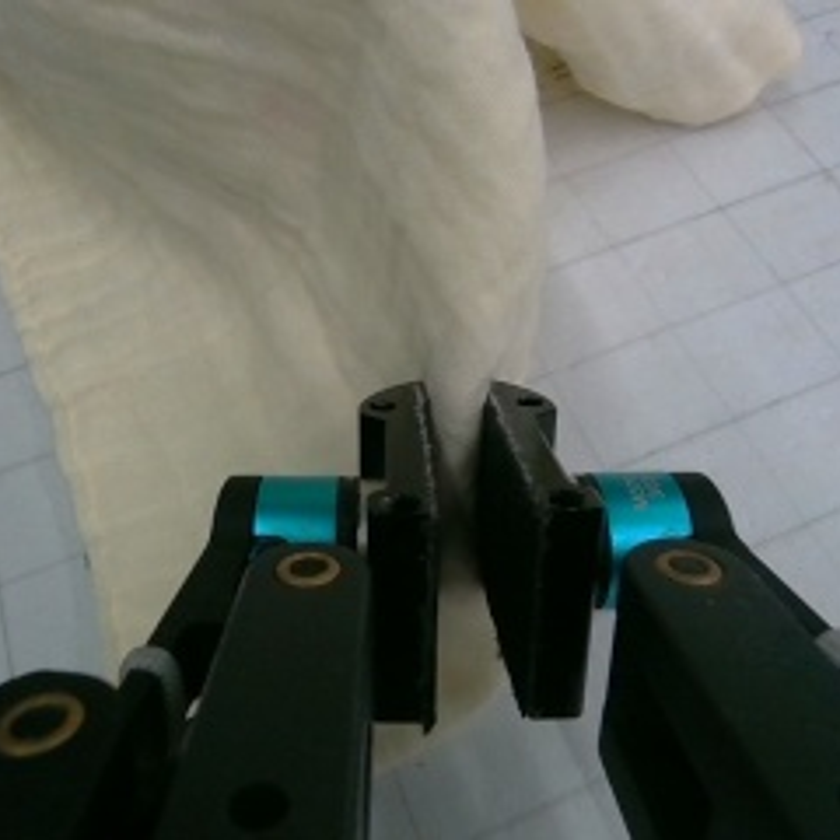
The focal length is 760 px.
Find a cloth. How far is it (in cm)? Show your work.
Position in the image: (677, 61)
Edge pixels: (568, 63), (796, 63)
Apparent size = 796 − 568 = 228 px
True size ≈ 4.8 cm
Depth = focal length × true size / apparent size = 760 × 4.8 / 228 = 16.0 cm
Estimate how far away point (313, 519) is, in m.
0.079
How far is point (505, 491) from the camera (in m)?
0.086
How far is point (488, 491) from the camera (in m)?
0.093
